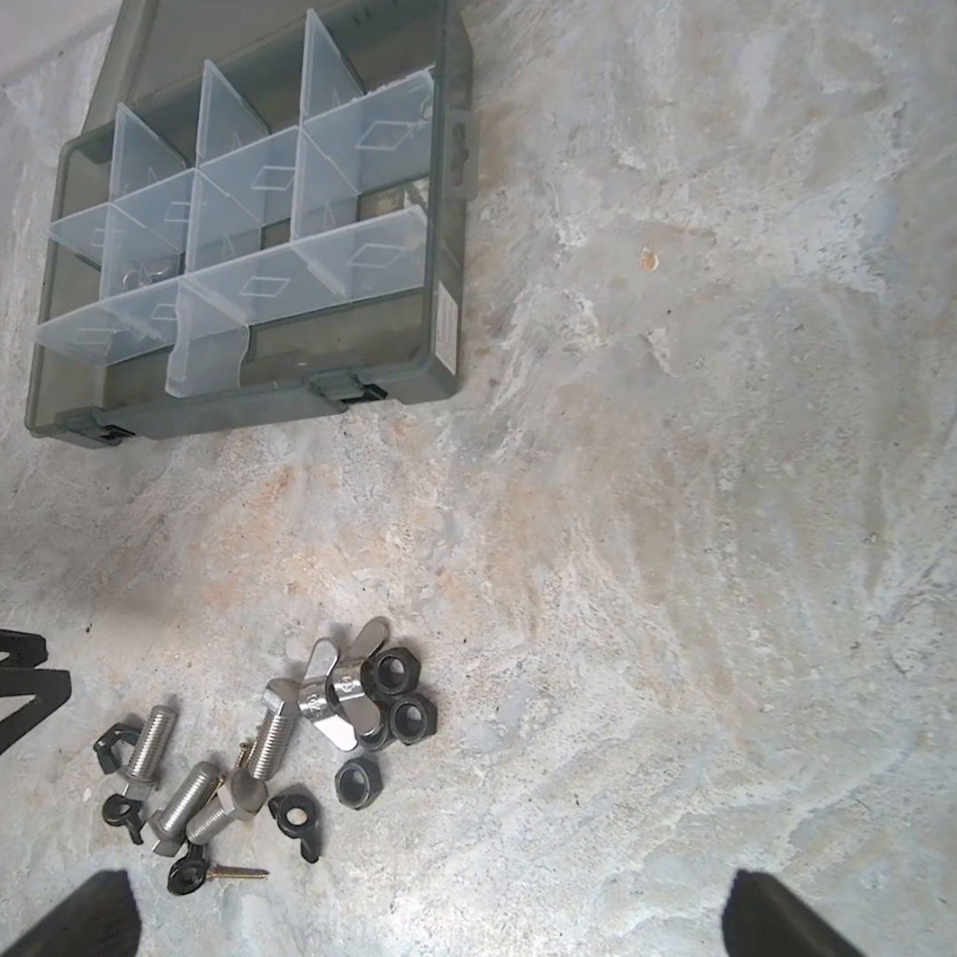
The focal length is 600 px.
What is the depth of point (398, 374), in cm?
28.1
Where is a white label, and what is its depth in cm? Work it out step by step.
Location: (447, 303)
Edges: (446, 289), (446, 368)
Span in pixels = 368 - 289 = 79 px
Real span ≈ 3.6 cm
Distance = focal length · real span / span in pixels = 600 · 3.6 / 79 = 27.3 cm
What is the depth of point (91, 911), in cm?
8.0
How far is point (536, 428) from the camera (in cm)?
29.6
